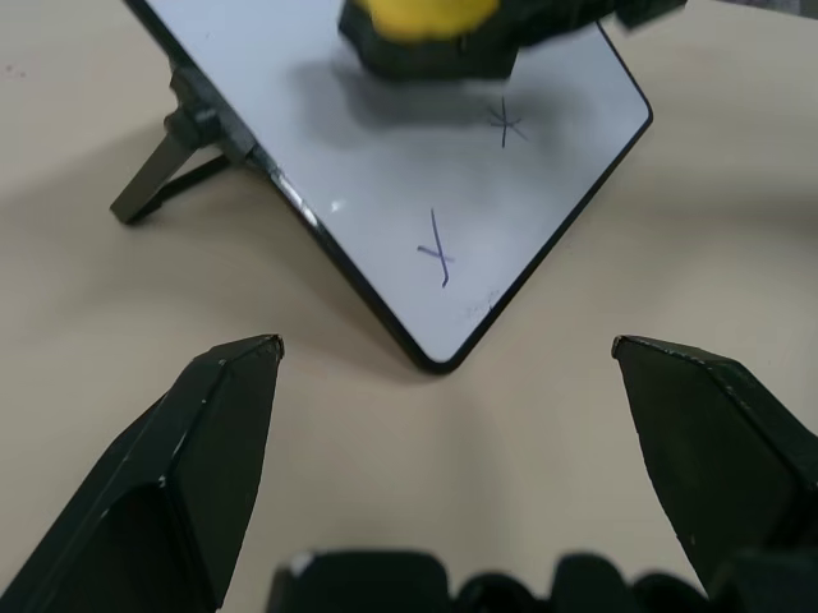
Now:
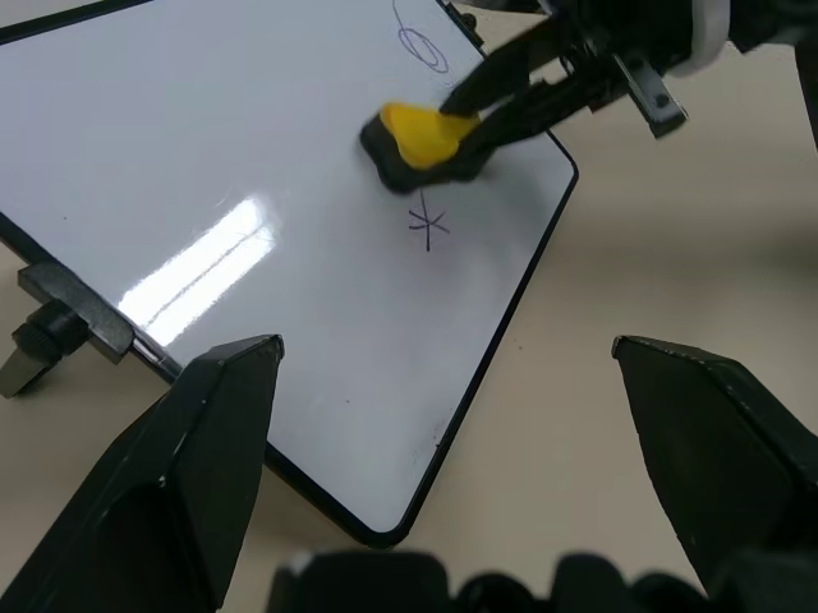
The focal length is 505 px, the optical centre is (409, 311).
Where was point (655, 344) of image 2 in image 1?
on the gripper
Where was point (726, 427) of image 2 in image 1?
on the gripper
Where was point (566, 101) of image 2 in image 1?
moved
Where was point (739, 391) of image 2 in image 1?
on the gripper
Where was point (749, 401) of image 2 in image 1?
on the gripper
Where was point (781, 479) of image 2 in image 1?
on the gripper
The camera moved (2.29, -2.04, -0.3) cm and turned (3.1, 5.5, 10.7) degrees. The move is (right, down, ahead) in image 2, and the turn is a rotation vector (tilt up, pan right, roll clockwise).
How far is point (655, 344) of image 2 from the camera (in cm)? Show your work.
In image 1: it moves with the camera, so can't triangulate
Depth ~ 9.3 cm
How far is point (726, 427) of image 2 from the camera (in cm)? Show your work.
In image 1: it moves with the camera, so can't triangulate
Depth ~ 6.9 cm
